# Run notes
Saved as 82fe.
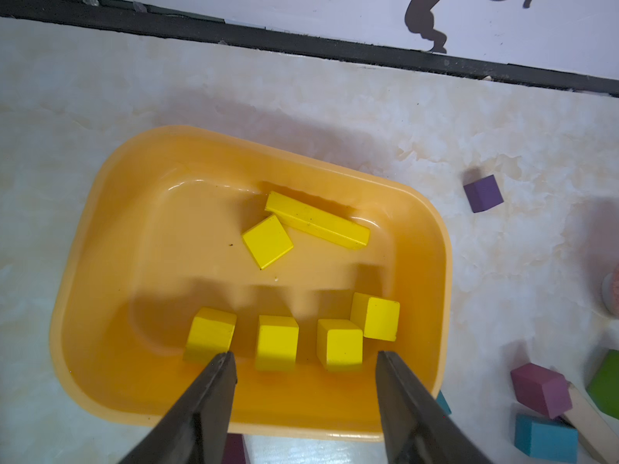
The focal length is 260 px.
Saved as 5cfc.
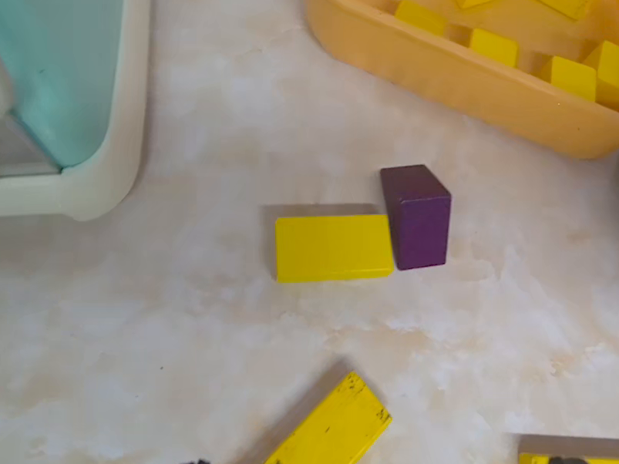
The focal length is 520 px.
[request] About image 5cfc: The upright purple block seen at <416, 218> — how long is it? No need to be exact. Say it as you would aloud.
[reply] Five centimetres
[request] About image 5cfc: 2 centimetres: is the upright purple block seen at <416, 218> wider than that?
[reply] Yes
